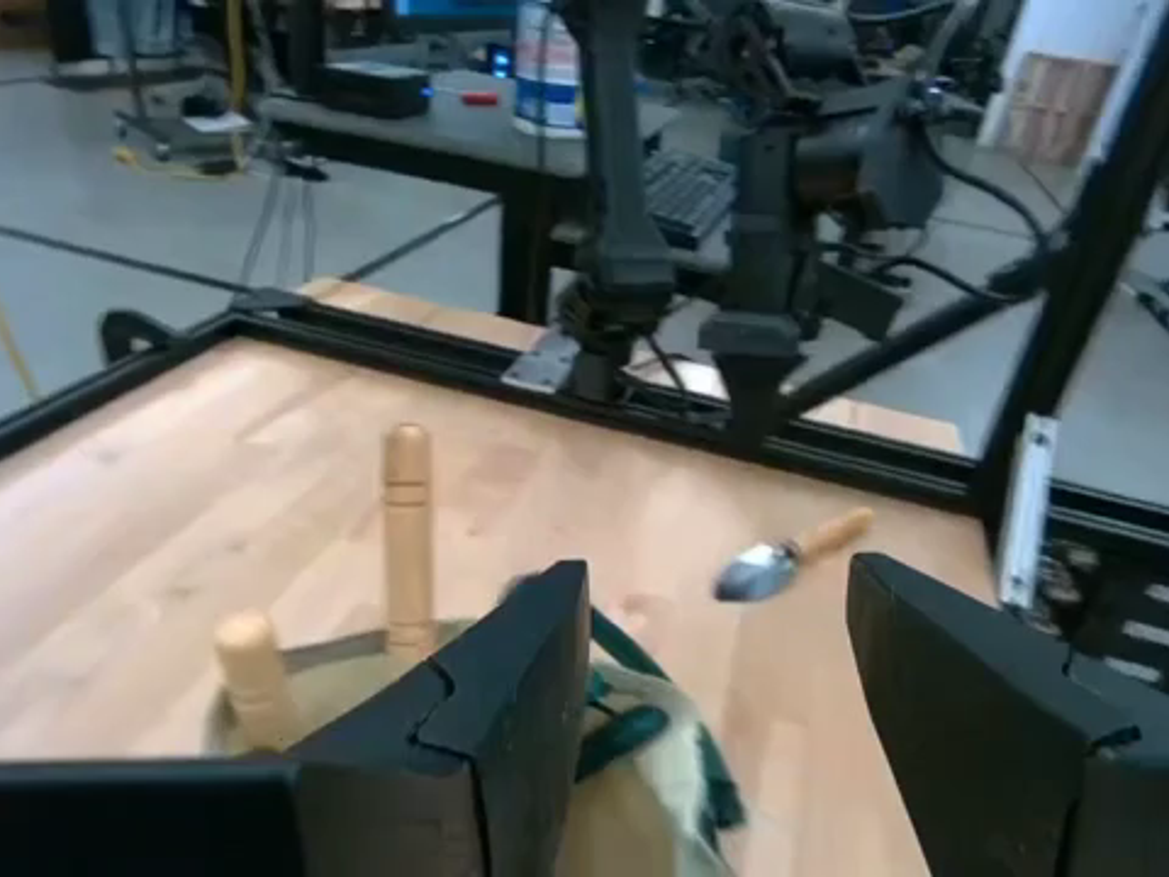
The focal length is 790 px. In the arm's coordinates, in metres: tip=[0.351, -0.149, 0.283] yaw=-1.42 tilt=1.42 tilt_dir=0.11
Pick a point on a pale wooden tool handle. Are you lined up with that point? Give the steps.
Pale wooden tool handle: pixel (407, 449)
Going straight down, the gripper lands: below the image
Offset right in the image ≈ -0.075 m
Offset up in the image ≈ 0.150 m
Image right, in the arm's axes = (cos(yaw), sin(yaw)) = (cos(-1.42), sin(-1.42)) = (0.150, -0.989)
Image up, in the arm's axes = (-sin(yaw), cos(yaw)) = (0.989, 0.150)
Move = offset right × image right + offset up × image up = -0.075 × (0.150, -0.989) + 0.150 × (0.989, 0.150) = (0.137, 0.097) m
New position = tip + move = (0.351, -0.149) + (0.137, 0.097) = (0.488, -0.052) m
Length of the move = √(0.137² + 0.097²) = 0.168 m
Lined up (within 0.02 m)? 0.168 ≥ 0.02, so no
